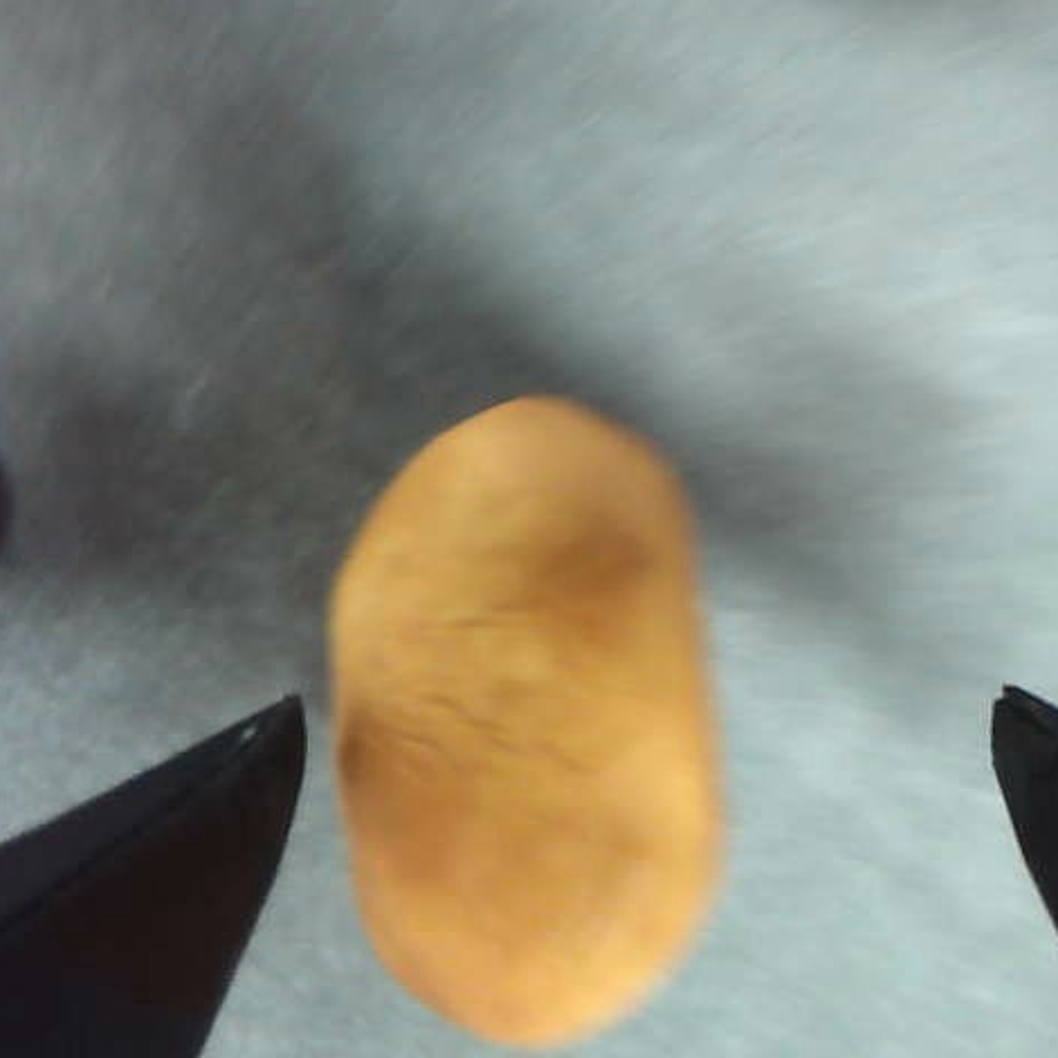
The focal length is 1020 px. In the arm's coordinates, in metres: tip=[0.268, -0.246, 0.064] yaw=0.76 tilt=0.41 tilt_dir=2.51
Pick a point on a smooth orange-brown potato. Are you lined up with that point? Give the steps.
Smooth orange-brown potato: at (529, 755)
Spot straight below the gripper: (651, 726)
Offset right in the image ≈ -0.015 m
Offset up in the image ≈ -0.003 m
Image right, in the arm's axes = (cos(yaw), sin(yaw)) = (cos(0.76), sin(0.76)) = (0.725, 0.689)
Image up, in the arm's axes = (-sin(yaw), cos(yaw)) = (-0.689, 0.725)
Move = offset right × image right + offset up × image up = -0.015 × (0.725, 0.689) + (-0.003) × (-0.689, 0.725) = (-0.009, -0.013) m
Target = tip + move = (0.268, -0.246) + (-0.009, -0.013) = (0.259, -0.259) m
Distance to move = √((-0.009)² + (-0.013)²) = 0.016 m
Lined up (within 0.02 m)? 0.016 < 0.02, so yes
